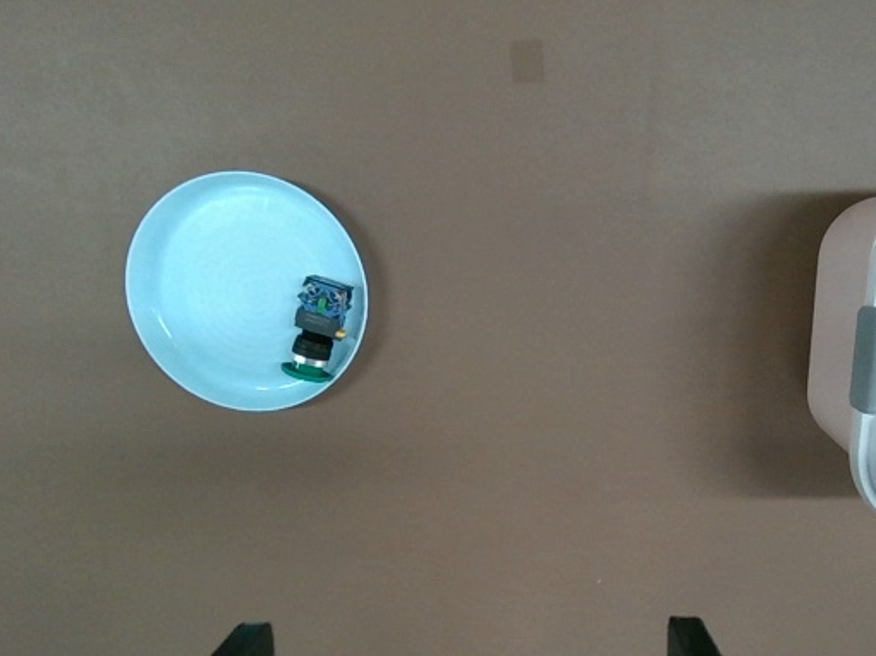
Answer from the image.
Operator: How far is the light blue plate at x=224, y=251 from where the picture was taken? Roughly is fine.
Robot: 0.52 m.
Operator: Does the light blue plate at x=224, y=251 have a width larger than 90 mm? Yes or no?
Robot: Yes.
